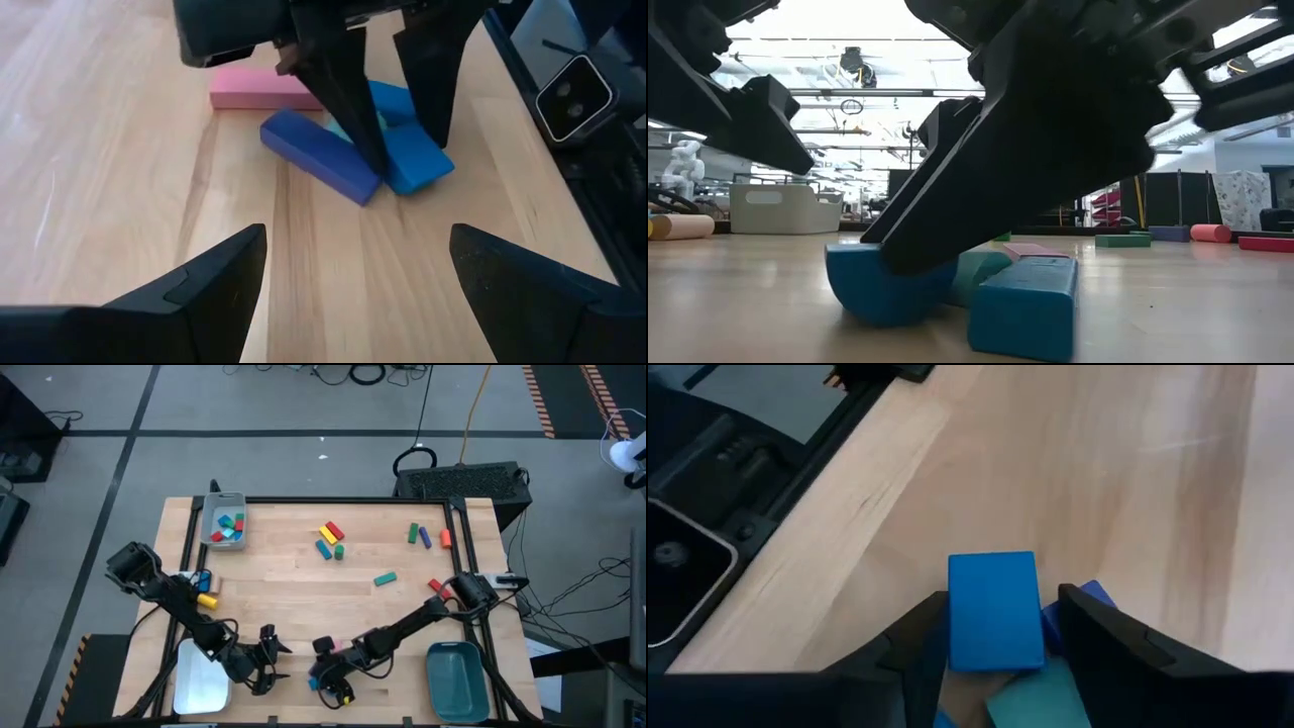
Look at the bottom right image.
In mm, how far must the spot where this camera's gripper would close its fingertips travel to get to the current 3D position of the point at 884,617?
43

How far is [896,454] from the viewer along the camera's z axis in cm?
14.2

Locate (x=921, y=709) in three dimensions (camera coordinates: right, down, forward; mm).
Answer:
(-12, 36, 74)

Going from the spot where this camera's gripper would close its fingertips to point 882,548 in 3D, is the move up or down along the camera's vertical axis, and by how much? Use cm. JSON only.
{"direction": "up", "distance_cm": 1.9}

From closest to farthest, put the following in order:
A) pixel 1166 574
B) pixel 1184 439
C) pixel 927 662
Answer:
1. pixel 927 662
2. pixel 1166 574
3. pixel 1184 439

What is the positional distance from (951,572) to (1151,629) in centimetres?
5.5

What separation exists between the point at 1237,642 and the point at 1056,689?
0.062 m

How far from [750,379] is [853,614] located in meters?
0.135

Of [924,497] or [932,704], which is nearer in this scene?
[932,704]

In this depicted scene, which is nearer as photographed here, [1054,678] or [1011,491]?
[1054,678]

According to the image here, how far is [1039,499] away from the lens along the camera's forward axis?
12.9 centimetres

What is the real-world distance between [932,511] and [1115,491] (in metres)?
0.073

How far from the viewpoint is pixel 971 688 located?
0.329 feet

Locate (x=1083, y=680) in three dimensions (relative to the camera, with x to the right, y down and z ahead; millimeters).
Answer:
(29, 36, 87)

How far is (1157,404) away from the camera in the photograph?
14.6 centimetres

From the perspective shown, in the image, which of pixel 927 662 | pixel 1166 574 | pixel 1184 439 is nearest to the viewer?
pixel 927 662

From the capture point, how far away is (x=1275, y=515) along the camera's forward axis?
12.1cm

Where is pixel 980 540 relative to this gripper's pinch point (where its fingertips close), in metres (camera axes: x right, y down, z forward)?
(-0.008, -0.022, 0.015)

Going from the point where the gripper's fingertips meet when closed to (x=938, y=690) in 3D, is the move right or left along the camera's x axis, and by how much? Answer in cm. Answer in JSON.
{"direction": "left", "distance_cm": 2.0}

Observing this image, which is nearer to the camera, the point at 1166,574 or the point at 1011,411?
the point at 1166,574

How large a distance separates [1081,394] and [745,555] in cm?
15.8

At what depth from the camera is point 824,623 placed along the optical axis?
11.4 cm

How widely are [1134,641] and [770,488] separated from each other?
0.144 meters

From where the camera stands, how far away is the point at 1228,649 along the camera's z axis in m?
0.103

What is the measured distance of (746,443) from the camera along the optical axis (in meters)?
0.137

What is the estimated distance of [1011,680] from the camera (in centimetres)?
10.0

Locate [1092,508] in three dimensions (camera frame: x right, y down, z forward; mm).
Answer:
(46, -15, 126)
